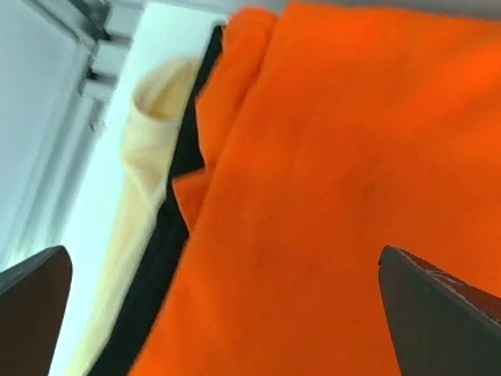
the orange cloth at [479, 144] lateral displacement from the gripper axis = right by 10 cm
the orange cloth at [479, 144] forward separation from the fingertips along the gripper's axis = 6 cm
